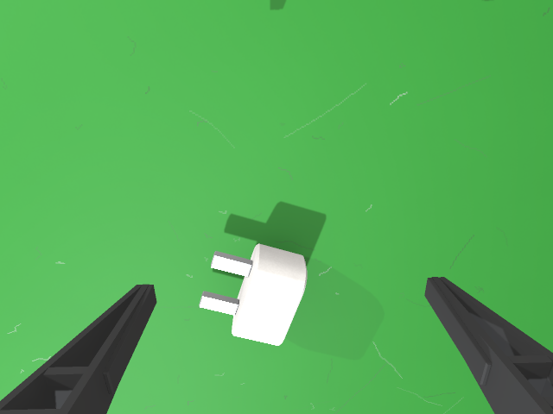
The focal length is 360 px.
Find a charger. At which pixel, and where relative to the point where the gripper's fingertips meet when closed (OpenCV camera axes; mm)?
(261,292), offset (-10, 15, 60)

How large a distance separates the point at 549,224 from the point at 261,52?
15.4 cm

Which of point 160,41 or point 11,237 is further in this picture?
point 11,237

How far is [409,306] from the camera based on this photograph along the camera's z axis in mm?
185

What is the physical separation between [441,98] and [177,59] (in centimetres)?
10.5

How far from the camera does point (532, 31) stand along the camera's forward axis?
0.446 ft

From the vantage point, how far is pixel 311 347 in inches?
7.62

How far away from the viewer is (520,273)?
0.179 meters

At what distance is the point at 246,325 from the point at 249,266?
0.025 meters

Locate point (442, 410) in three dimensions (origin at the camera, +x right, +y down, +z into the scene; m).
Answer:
(0.100, 0.123, 0.216)

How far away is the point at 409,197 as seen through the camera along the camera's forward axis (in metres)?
0.161

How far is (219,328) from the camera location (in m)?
0.187

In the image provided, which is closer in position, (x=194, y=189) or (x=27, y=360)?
(x=194, y=189)

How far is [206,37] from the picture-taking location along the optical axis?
0.438 ft

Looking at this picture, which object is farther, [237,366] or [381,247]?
[237,366]

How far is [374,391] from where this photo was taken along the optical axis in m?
0.208

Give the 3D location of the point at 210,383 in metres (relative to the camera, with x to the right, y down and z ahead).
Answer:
(-0.037, 0.100, 0.202)
